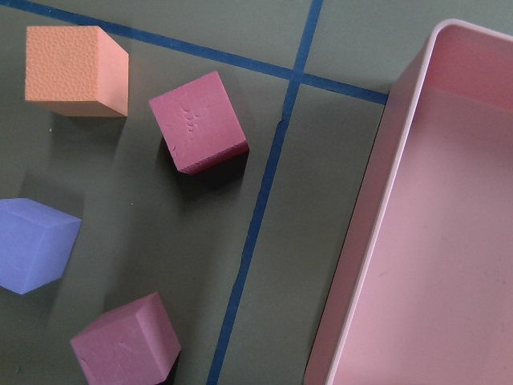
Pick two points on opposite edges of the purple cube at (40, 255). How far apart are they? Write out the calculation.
True size ≈ 7.5 cm
Edge pixels: (40, 204), (40, 285)
Size in the image = 285 − 204 = 81 px
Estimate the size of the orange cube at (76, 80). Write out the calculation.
True size ≈ 7.8 cm
Edge pixels: (76, 116), (77, 27)
Size in the image = √((77 − 76)² + (116 − 27)²) = 89 px
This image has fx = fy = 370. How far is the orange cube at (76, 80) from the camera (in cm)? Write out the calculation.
Depth = focal length × true size / size in the image = 370 × 7.8 / 89 = 32.4 cm
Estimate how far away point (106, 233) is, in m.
0.356
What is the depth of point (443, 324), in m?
0.345
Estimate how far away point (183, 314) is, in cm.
35.5
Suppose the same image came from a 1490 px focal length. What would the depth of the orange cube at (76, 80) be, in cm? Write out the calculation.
Depth = focal length × true size / size in the image = 1490 × 7.8 / 89 = 130.6 cm
